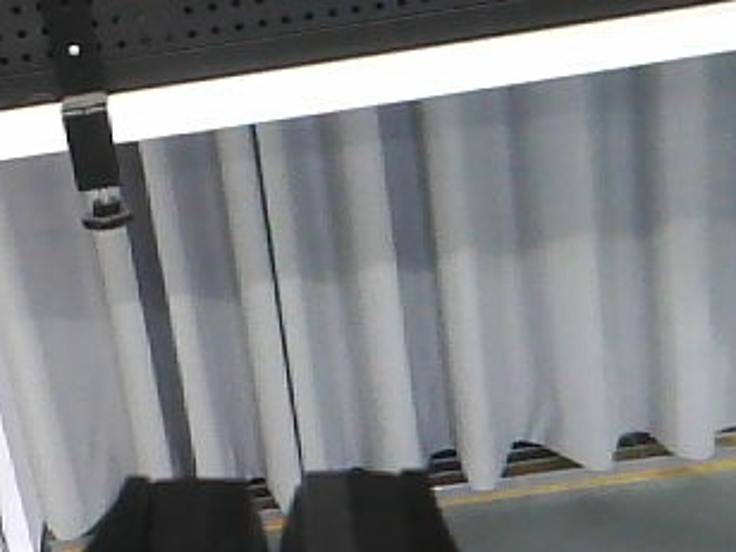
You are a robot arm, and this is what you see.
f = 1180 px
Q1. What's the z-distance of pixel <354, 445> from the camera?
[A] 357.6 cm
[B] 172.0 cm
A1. [B]

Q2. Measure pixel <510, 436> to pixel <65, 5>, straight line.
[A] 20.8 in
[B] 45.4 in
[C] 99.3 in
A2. [B]

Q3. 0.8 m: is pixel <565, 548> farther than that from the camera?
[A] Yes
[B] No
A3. [A]

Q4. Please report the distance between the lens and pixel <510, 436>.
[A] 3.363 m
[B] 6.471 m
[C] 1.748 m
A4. [C]

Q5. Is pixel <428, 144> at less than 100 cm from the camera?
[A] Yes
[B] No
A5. [B]

